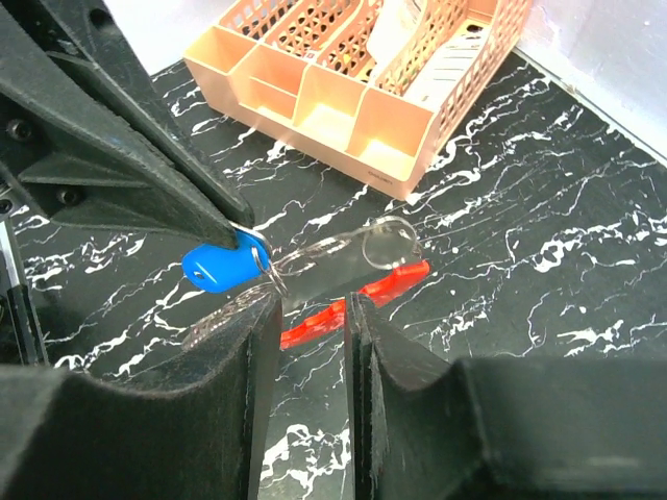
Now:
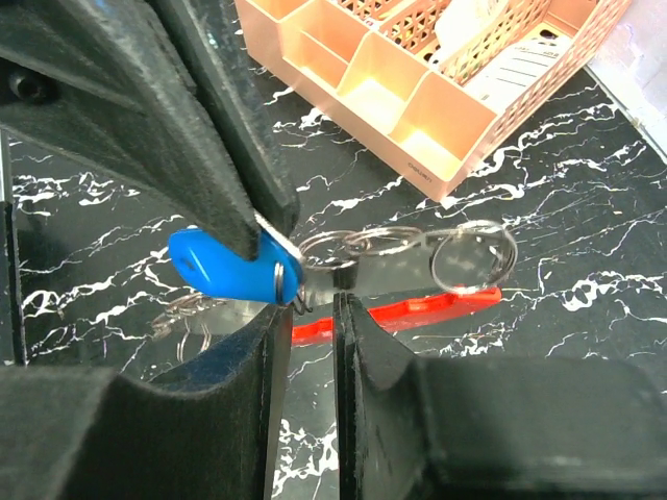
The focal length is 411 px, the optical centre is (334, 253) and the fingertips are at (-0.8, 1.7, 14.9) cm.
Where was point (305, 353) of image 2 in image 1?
[311, 361]
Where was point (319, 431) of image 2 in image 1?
[335, 429]
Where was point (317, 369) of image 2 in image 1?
[323, 373]
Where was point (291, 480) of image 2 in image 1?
[319, 478]
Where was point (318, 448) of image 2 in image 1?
[337, 444]
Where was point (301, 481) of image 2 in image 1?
[328, 477]
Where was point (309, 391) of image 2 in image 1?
[319, 394]
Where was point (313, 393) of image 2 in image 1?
[323, 395]
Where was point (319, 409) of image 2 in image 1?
[332, 409]
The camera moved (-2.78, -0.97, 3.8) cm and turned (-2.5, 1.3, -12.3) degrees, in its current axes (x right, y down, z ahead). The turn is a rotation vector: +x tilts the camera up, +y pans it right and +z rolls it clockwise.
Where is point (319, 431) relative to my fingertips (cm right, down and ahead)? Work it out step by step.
Match in image 1: (335, 429)
Lens distortion: small
Without the rotation = (335, 429) rotated by (2.5, -1.3, 12.3) degrees = (291, 404)
Parallax in x = 291 - 319 = -28 px
Pixels from centre = 291 - 334 = -43 px
Depth = (focal length * move right - pixels from centre * move ahead) / parallax = (411 * (-2.78) - (-43) * 3.8) / (-28) = (-1142.58 - (-163.4)) / (-28) = -979.18 / (-28) = 35.0 cm
Right of the camera = (x - centre x) * depth / focal length = (319 - 334) * 35.0 / 411 = -1.3 cm
Down from the camera = (y - centre y) * depth / focal length = (431 - 253) * 35.0 / 411 = 15.2 cm
Offset = (right, down, depth) - fingertips = (-1.3, 15.2, 35.0) - (-0.8, 1.7, 14.9) = (-0.5, 13.5, 20.1) cm
If I closed now, would that point be between the fingertips? no
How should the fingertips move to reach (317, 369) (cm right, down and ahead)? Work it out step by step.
Match in image 1: (323, 373)
Lens distortion: small
Without the rotation = (323, 373) rotated by (2.5, -1.3, 12.3) degrees = (291, 348)
Parallax in x = 291 - 317 = -26 px
Pixels from centre = 291 - 334 = -43 px
Depth = (focal length * move right - pixels from centre * move ahead) / parallax = (411 * (-2.78) - (-43) * 3.8) / (-26) = (-1142.58 - (-163.4)) / (-26) = -979.18 / (-26) = 37.7 cm
Right of the camera = (x - centre x) * depth / focal length = (317 - 334) * 37.7 / 411 = -1.6 cm
Down from the camera = (y - centre y) * depth / focal length = (369 - 253) * 37.7 / 411 = 10.6 cm
Offset = (right, down, depth) - fingertips = (-1.6, 10.6, 37.7) - (-0.8, 1.7, 14.9) = (-0.8, 8.9, 22.8) cm
If I closed now, would that point be between the fingertips? no
